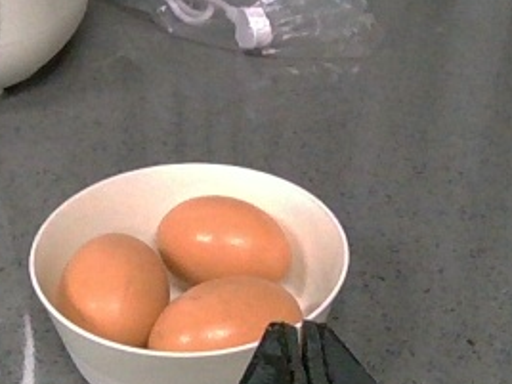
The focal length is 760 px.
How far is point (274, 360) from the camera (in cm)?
9.0
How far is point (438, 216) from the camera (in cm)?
38.7
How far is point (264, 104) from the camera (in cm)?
50.6
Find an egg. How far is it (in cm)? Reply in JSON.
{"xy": [226, 312], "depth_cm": 25.9}
